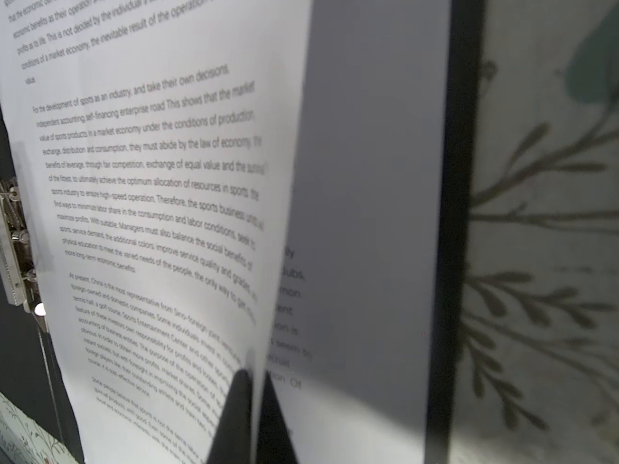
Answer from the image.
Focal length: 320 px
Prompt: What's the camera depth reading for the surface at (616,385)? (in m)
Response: 0.079

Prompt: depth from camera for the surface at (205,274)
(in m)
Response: 0.117

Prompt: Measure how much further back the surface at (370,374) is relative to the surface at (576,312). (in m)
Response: 0.022

